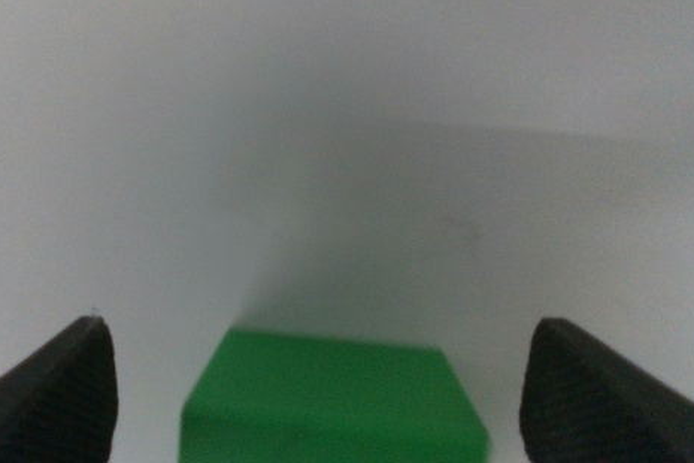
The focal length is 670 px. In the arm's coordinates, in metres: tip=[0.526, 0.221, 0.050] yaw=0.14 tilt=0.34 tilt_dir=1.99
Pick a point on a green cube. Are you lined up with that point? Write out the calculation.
Green cube: at (299, 401)
Spot straight below the gripper: (324, 327)
Error right in the image ≈ -0.004 m
Error up in the image ≈ -0.008 m
Image right, in the arm's axes = (cos(yaw), sin(yaw)) = (cos(0.14), sin(0.14)) = (0.990, 0.140)
Image up, in the arm's axes = (-sin(yaw), cos(yaw)) = (-0.140, 0.990)
Move = error right · image right + error up · image up = -0.004 · (0.990, 0.140) + (-0.008) · (-0.140, 0.990) = (-0.003, -0.008) m
New position = tip + move = (0.526, 0.221) + (-0.003, -0.008) = (0.523, 0.213) m
Distance to move = √((-0.003)² + (-0.008)²) = 0.009 m
Lined up (within 0.02 m)? 0.009 < 0.02, so yes
